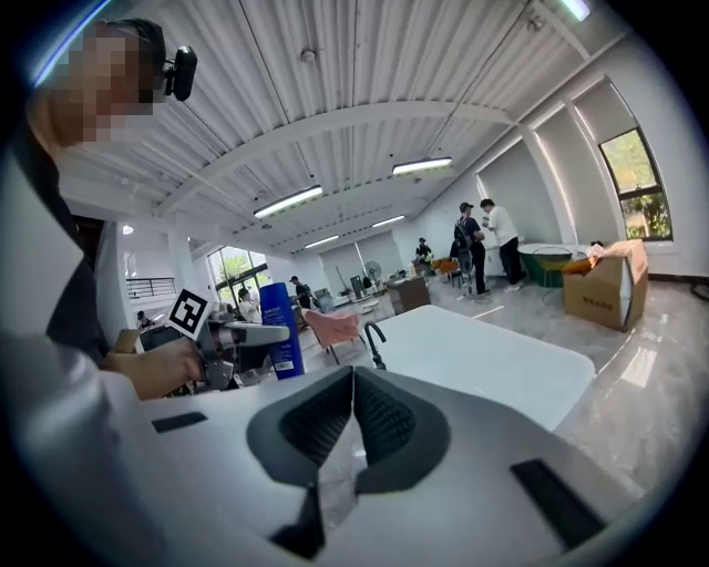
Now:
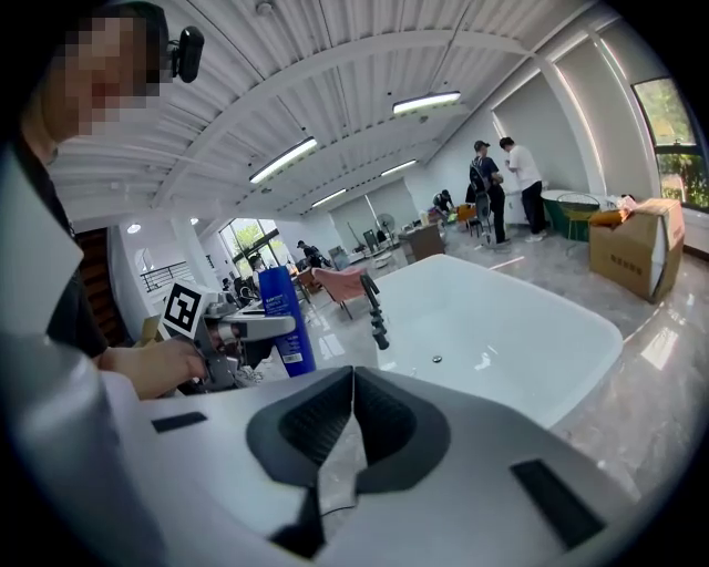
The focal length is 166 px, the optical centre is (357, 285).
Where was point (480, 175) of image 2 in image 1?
[463, 233]
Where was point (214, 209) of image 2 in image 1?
[212, 233]
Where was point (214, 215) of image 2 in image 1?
[209, 238]
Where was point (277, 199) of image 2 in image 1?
[273, 236]
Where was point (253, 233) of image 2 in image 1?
[240, 263]
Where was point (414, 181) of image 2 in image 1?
[401, 234]
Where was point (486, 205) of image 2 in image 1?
[468, 260]
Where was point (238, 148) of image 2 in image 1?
[250, 182]
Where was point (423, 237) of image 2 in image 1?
[412, 288]
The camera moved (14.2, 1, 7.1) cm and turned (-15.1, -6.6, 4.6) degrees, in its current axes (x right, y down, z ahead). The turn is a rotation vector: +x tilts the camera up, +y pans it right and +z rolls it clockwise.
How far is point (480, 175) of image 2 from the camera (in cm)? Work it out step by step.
Match in image 1: (463, 233)
Lens distortion: too large to triangulate
Depth ≈ 191.9 cm
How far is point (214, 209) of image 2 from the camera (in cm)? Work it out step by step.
Match in image 1: (212, 233)
Lens distortion: too large to triangulate
Depth ≈ 249.3 cm
